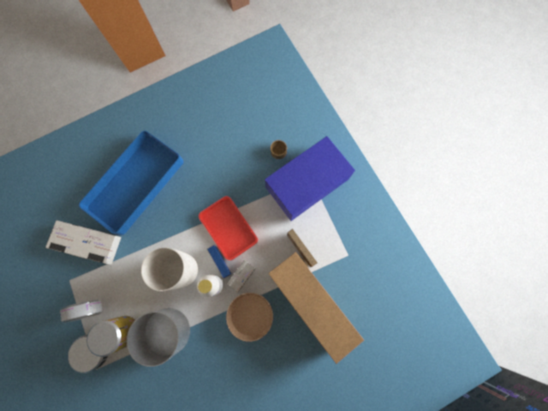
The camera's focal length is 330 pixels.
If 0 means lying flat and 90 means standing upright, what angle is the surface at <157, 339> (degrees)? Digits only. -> 0
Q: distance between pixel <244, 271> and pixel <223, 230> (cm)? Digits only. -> 12.3
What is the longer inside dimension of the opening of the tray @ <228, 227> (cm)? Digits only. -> 14.0
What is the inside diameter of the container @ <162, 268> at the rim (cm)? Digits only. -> 9.0
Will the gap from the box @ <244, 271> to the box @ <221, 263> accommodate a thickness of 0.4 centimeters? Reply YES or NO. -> YES
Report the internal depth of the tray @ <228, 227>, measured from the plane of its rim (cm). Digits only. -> 1.2
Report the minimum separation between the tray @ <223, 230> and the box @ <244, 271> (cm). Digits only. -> 1.9
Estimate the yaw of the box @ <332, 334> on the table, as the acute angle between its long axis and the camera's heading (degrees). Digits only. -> 36
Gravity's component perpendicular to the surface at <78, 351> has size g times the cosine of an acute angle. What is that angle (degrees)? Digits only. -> 0
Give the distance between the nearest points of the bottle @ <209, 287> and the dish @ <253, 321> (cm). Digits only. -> 4.0
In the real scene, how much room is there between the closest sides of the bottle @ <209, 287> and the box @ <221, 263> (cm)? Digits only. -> 0.8
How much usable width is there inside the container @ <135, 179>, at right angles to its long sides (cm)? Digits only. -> 12.7
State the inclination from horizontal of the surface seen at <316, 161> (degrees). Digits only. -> 0
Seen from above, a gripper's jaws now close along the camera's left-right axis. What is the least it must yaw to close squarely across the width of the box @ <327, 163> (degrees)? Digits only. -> 56
